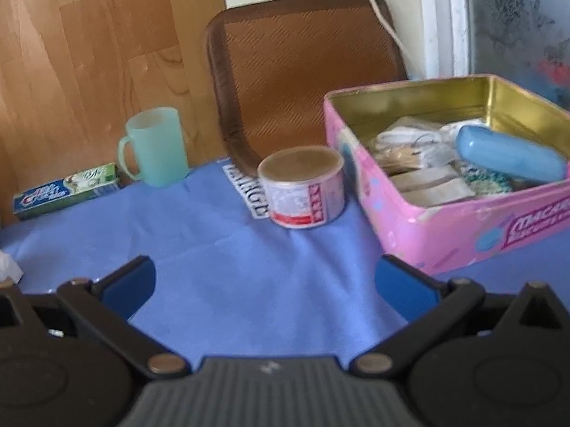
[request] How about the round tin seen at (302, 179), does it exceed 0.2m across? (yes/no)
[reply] No.
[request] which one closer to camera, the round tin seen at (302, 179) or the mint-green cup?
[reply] The round tin is the nearer one.
